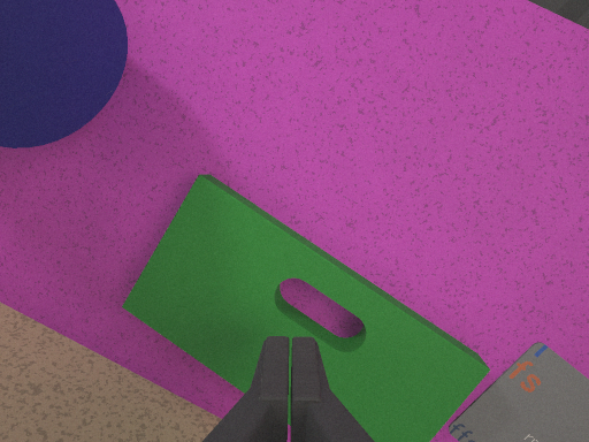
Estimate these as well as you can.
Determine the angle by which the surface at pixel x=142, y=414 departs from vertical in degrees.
0°

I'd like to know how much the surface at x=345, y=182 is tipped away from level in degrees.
0°

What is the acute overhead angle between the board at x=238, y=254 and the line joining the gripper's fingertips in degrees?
32°

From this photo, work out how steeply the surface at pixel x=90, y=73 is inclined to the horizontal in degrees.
90°

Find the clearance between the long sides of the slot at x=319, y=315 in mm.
16 millimeters

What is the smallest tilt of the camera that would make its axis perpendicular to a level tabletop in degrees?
10°

